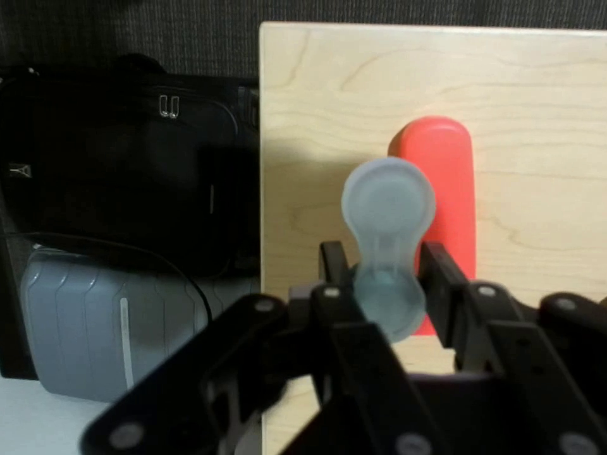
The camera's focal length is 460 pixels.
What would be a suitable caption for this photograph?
Robot gripper at work above a tabletop
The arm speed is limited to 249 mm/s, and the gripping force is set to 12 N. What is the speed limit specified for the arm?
The arm speed is limited to 249 mm/s.
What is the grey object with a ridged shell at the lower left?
A hard-shell suitcase
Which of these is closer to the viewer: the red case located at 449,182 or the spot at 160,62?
The red case located at 449,182.
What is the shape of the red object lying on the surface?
Elongated with rounded corners
